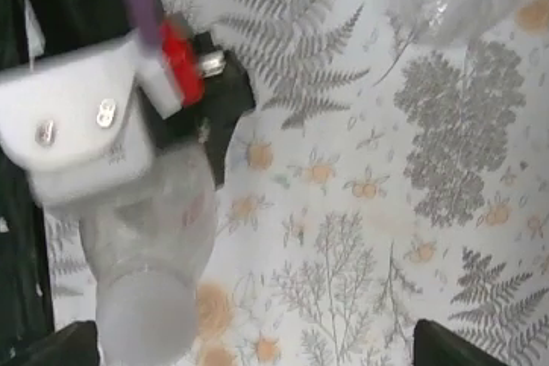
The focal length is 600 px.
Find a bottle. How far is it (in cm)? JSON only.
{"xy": [146, 231], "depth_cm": 20.9}
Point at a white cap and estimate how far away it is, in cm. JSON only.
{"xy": [146, 318], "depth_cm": 18.6}
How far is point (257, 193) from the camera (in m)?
0.420
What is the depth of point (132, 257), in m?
0.199
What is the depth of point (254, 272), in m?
0.427
